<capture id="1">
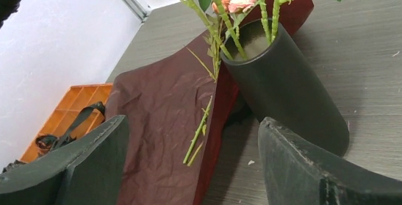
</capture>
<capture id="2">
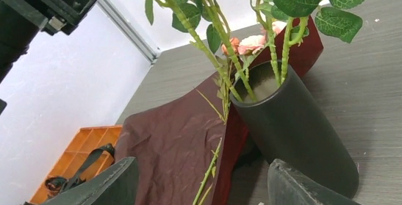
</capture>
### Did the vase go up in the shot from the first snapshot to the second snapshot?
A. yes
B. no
B. no

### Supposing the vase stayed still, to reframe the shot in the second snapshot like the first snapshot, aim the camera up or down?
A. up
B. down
B. down

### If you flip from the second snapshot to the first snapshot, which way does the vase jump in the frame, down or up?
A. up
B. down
A. up

